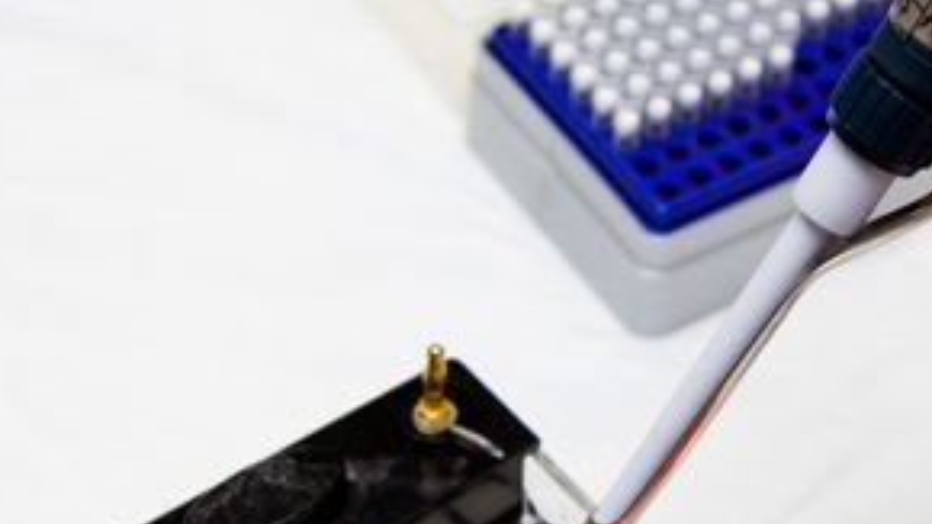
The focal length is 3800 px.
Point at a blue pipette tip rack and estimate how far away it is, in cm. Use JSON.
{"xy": [705, 139], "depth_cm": 112.4}
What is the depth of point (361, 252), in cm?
113.5
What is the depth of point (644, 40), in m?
1.13
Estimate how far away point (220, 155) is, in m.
1.15
